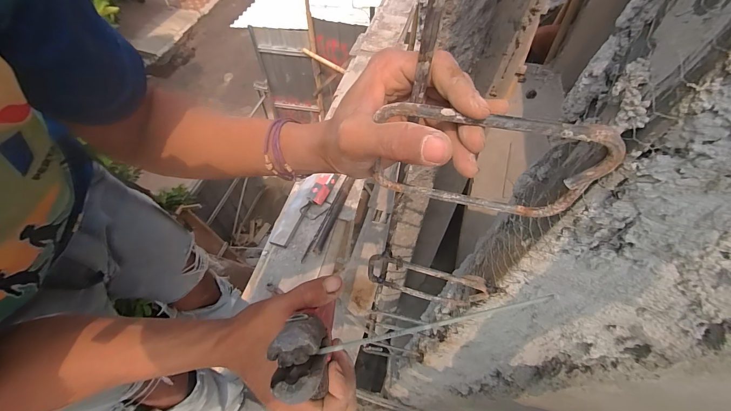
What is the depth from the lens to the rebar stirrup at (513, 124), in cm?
21.4
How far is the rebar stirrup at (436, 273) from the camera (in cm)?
40.7
